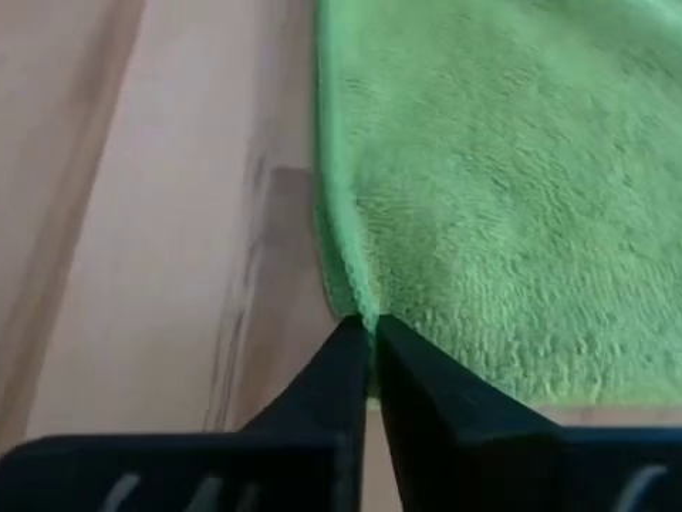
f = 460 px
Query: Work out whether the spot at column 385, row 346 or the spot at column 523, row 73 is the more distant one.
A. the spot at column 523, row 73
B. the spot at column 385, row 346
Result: A. the spot at column 523, row 73
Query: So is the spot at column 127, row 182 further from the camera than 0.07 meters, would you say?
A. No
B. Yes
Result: B. Yes
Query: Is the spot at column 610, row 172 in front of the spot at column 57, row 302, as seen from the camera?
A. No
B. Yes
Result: A. No
